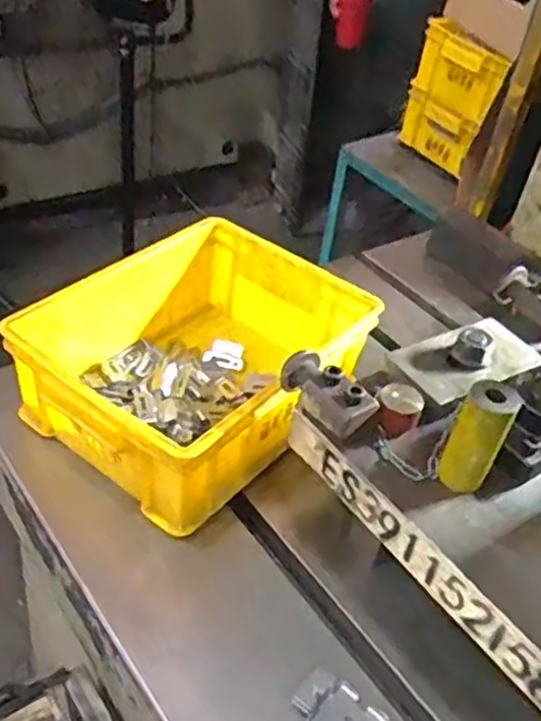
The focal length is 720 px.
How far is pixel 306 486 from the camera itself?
776 millimetres

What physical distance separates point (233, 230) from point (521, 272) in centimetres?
34.8

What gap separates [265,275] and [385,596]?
41.3 centimetres

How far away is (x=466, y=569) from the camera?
21.70 inches

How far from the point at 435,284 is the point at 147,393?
54.6 cm

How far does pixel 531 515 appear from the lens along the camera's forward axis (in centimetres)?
61.8

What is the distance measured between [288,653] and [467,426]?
9.55 inches

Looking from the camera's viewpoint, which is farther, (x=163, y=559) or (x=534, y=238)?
(x=534, y=238)

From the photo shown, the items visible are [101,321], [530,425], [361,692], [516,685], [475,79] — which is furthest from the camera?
[475,79]

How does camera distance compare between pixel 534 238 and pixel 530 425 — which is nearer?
pixel 530 425

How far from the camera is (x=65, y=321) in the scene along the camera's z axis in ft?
2.558

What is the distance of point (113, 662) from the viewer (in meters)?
0.648

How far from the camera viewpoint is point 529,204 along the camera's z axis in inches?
43.05

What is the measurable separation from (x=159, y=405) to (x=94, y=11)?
64.05 inches

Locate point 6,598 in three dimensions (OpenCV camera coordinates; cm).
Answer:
(-65.9, 59.5, 173.5)

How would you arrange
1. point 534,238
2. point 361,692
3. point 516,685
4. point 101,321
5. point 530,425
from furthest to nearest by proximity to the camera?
1. point 534,238
2. point 101,321
3. point 530,425
4. point 361,692
5. point 516,685

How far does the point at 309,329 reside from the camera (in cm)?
90.2

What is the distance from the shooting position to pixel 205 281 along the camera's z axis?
0.971 meters

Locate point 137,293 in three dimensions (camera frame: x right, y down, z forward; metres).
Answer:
(-0.158, -0.078, 0.856)

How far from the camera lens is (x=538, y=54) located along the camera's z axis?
1.231 meters

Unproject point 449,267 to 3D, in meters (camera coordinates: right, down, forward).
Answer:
(0.280, -0.142, 1.152)

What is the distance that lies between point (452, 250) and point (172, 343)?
49.6 centimetres

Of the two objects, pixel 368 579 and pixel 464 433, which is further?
pixel 368 579
